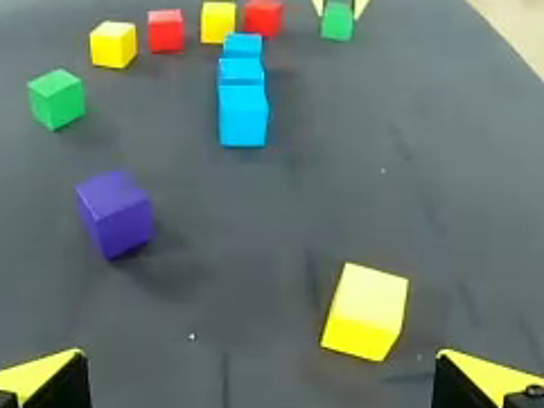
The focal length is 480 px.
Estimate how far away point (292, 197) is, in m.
0.286
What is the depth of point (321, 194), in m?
0.290
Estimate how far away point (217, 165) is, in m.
0.302
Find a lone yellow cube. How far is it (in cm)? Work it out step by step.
Pixel: (362, 307)
Edges: (329, 303), (403, 324)
Span in pixels = √((403 − 329)² + (324 − 303)²) = 77 px
True span ≈ 3.3 cm
Distance from the camera = focal length × true span ÷ span in pixels = 480 × 3.3 ÷ 77 = 20.6 cm
